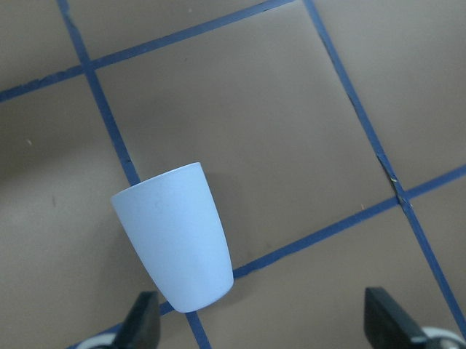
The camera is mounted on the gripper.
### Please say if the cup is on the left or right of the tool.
left

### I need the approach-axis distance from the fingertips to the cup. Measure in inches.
3.4 inches

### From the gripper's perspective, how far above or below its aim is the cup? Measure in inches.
0.8 inches up

